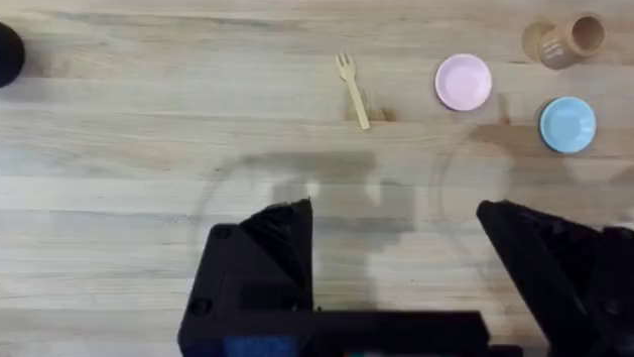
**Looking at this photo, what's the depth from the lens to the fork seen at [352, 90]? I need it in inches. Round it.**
about 20 in

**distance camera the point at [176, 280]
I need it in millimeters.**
about 508 mm

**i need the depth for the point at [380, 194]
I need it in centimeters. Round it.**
about 52 cm

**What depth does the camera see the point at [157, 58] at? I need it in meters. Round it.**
about 0.51 m

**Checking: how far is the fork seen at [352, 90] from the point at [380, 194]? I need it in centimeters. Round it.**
about 15 cm

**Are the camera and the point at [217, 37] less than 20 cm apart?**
no

